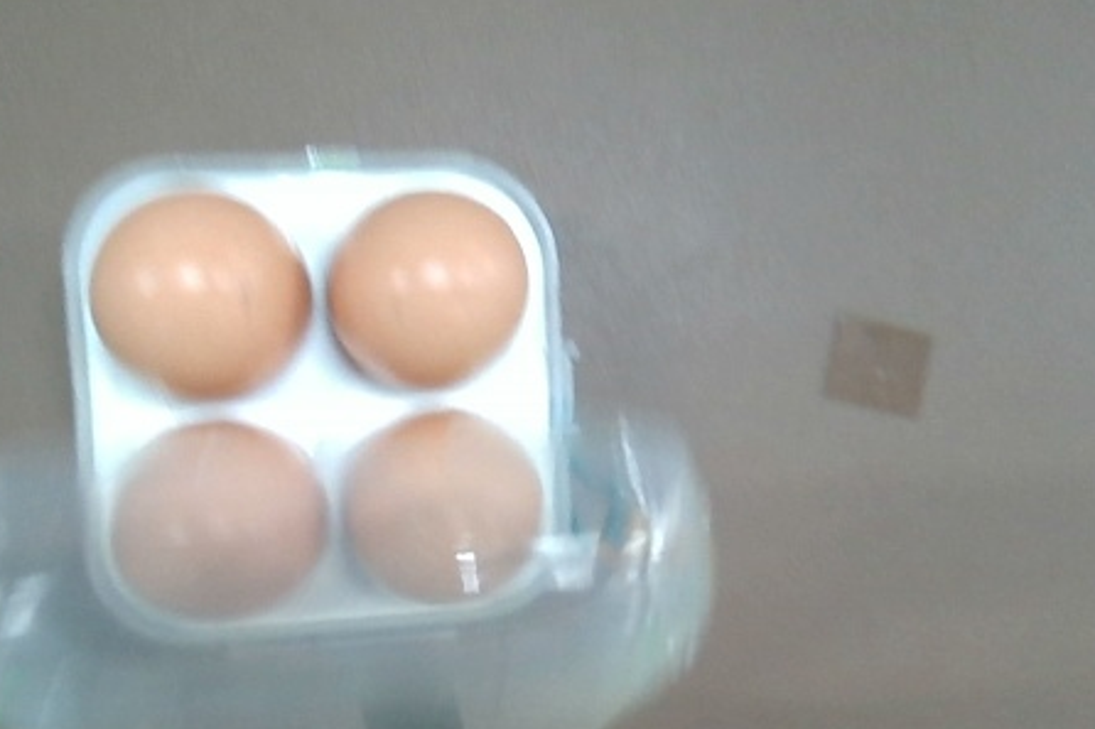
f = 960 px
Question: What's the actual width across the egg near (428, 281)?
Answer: 4 centimeters

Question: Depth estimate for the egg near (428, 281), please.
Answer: 18 centimeters

